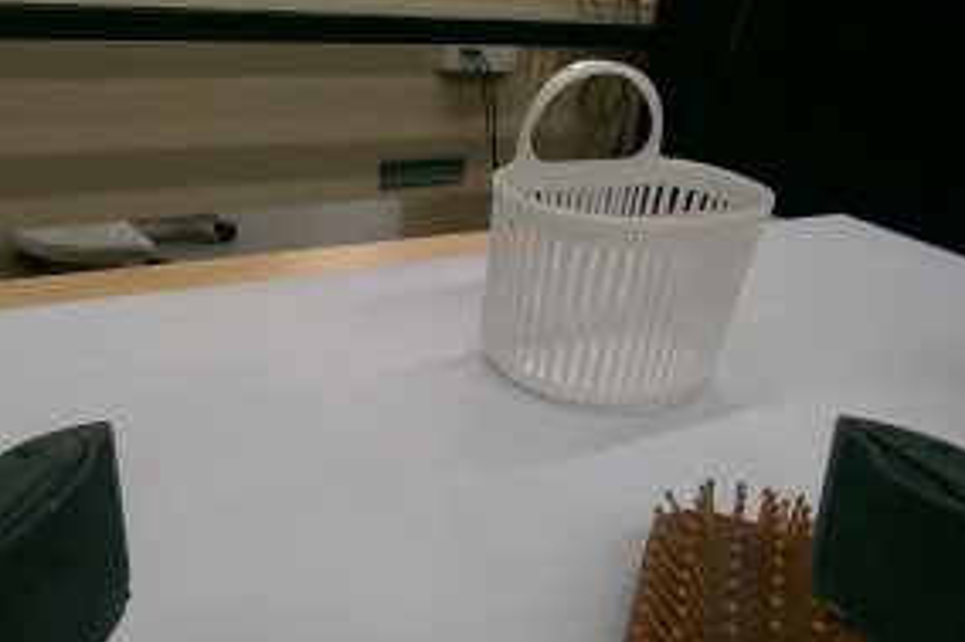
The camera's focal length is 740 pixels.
### Exceeds 0.09 meters in width: the basket located at [616, 287]? True or false?
true

